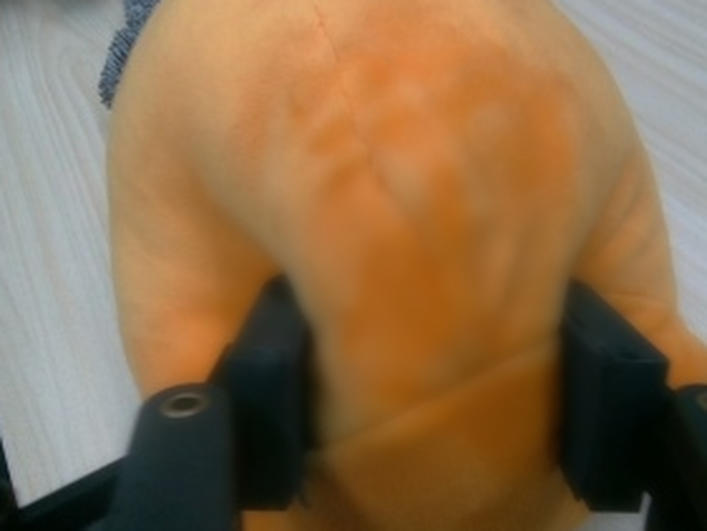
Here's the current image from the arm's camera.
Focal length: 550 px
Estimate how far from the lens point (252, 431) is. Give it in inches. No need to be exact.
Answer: Point (252, 431) sits about 3 inches away.
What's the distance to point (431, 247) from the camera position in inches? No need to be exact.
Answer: Its depth is about 3 inches.
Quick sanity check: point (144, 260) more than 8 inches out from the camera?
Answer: no
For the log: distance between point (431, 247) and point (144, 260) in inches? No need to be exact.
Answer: The distance is about 2 inches.
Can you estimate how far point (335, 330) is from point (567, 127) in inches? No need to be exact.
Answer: About 2 inches apart.
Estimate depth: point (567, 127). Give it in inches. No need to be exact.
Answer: 3 inches from the camera.
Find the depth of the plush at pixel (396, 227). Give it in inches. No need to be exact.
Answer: Estimated at 3 inches.
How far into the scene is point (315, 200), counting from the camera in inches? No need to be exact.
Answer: Somewhere near 3 inches.
